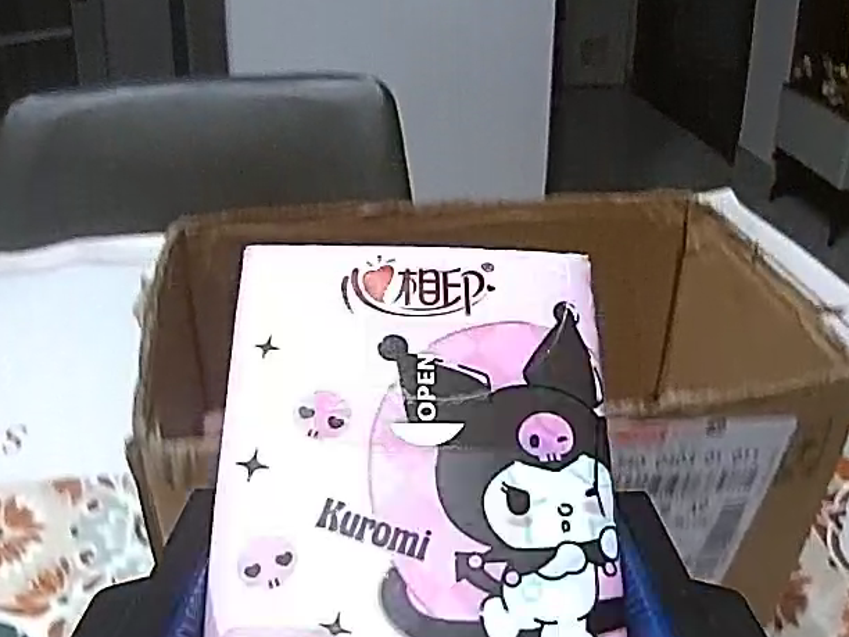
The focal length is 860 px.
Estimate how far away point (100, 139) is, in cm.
68.6
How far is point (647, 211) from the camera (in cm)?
36.4
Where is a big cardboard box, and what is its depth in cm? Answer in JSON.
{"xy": [777, 393], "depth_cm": 24.1}
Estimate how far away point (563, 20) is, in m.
3.45
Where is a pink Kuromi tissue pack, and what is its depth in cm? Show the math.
Position in the image: (415, 543)
Opposite edges: (215, 496), (611, 504)
Span in the image = √((611 - 215)² + (504 - 496)²) = 396 px
True span ≈ 4.8 cm
Distance from the camera = focal length × true span / span in the image = 860 × 4.8 / 396 = 10.4 cm
